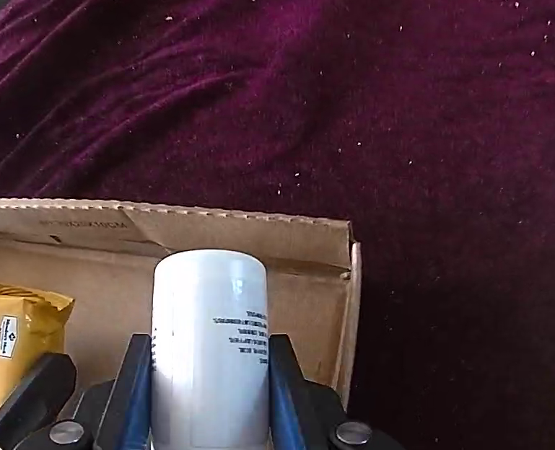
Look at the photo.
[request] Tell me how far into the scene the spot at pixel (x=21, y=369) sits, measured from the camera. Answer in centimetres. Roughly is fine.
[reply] 12
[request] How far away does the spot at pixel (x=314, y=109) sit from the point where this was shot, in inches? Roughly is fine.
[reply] 7
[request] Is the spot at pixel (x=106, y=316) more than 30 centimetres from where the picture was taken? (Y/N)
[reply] N.
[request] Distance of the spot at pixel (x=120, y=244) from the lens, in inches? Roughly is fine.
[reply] 6
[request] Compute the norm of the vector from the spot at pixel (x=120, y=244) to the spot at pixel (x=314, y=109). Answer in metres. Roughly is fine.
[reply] 0.09
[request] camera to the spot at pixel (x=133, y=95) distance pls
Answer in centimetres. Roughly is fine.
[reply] 21
